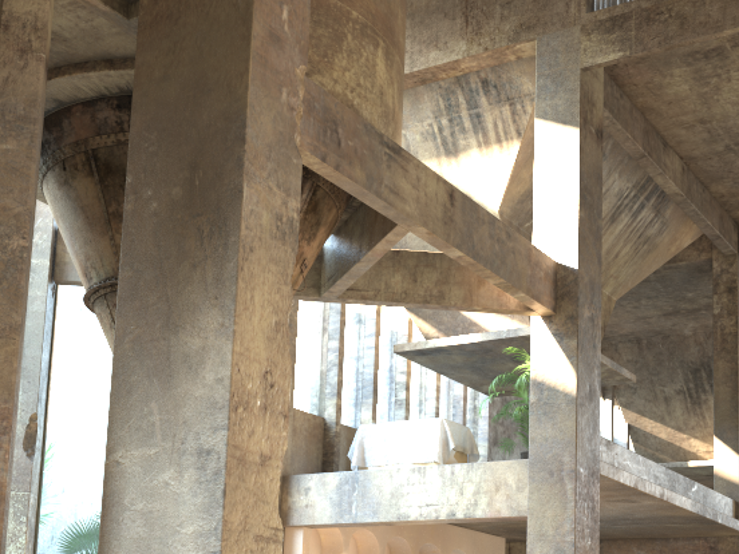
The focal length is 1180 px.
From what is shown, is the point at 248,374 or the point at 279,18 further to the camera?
the point at 279,18

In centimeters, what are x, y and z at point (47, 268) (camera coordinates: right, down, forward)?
(-366, -8, 1367)

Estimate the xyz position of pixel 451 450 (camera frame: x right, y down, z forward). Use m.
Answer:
(1.13, 2.35, 15.94)

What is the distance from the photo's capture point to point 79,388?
5576 cm

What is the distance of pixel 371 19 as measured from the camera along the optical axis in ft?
38.1

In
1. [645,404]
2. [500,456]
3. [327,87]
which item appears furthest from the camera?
[645,404]

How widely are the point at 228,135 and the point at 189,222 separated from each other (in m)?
0.63

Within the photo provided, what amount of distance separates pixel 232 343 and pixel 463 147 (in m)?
9.73

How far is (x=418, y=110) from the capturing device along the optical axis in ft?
55.8

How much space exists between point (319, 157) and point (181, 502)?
3862 mm

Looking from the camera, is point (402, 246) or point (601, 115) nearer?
point (601, 115)

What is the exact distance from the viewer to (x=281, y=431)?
7898mm

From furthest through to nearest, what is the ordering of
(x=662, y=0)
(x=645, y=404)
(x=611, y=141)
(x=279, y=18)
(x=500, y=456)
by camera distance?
(x=645, y=404) → (x=500, y=456) → (x=611, y=141) → (x=662, y=0) → (x=279, y=18)

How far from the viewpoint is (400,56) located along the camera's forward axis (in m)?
12.3

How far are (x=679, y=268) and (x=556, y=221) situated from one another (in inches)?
310

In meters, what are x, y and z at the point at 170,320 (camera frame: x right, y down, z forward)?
(-1.34, 0.30, 8.00)

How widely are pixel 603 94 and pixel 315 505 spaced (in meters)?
6.54

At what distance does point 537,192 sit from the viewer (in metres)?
14.9

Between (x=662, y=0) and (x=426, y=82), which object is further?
(x=426, y=82)

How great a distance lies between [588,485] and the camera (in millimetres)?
13671

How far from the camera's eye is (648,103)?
55.9 feet

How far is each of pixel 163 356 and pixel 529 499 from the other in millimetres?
6881

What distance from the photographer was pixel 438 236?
1197 cm
